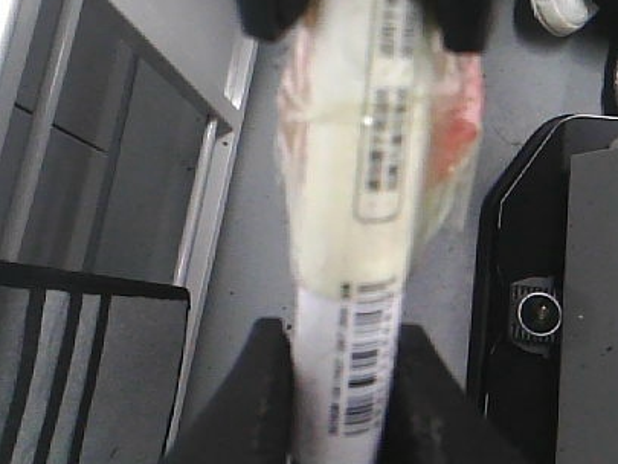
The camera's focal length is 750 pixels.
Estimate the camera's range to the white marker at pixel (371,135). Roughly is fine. 3 in
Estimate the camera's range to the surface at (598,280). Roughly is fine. 29 in
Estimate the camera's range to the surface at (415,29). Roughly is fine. 3 in
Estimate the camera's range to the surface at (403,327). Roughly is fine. 4 in
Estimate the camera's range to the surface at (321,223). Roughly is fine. 4 in
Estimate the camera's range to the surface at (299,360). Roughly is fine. 4 in
